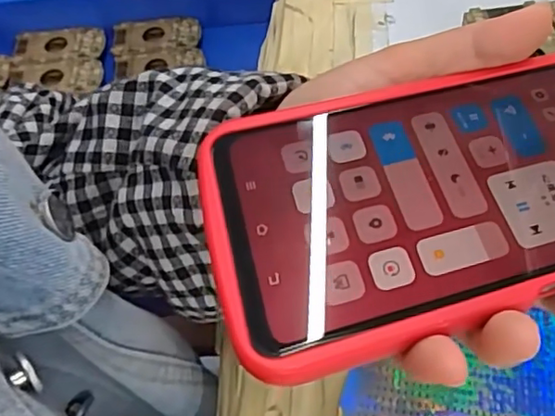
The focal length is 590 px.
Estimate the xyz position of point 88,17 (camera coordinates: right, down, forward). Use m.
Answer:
(-0.218, -0.225, 0.714)

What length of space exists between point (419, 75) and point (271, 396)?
0.493ft

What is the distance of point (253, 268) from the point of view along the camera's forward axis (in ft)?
0.542

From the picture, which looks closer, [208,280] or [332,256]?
[332,256]

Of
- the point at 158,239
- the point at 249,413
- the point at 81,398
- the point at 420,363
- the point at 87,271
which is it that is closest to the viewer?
the point at 420,363

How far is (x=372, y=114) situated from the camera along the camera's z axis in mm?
189

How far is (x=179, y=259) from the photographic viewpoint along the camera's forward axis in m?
0.232

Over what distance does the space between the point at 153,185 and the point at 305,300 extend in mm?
88

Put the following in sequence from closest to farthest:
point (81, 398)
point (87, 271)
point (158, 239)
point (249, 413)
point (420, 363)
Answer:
point (420, 363), point (87, 271), point (158, 239), point (249, 413), point (81, 398)

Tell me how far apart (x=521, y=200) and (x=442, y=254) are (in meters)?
0.031

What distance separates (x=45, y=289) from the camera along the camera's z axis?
0.198 m

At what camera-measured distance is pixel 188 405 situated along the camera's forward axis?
28.8 cm

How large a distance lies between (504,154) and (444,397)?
0.120m

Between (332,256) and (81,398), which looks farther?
(81,398)

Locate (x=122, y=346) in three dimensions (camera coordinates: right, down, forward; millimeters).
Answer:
(-55, 50, 238)

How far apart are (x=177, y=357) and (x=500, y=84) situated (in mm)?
180

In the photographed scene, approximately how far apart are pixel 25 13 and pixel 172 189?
589 millimetres

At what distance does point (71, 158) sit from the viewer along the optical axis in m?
0.255

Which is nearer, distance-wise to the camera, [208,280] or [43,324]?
[43,324]

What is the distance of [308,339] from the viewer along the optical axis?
15.3 centimetres

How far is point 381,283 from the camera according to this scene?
159 mm

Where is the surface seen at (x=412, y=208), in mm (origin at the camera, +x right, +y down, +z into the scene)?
(40, 0, 170)

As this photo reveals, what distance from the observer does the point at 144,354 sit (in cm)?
25.0
